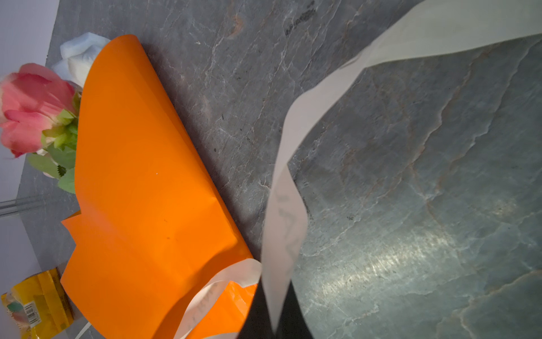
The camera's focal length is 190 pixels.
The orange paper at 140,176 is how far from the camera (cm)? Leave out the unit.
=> 20
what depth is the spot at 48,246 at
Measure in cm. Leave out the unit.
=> 47
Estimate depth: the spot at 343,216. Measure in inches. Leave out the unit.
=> 6
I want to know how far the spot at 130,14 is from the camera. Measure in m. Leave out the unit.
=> 0.23
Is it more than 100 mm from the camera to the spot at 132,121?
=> yes
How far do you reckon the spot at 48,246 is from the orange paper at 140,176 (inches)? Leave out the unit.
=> 21
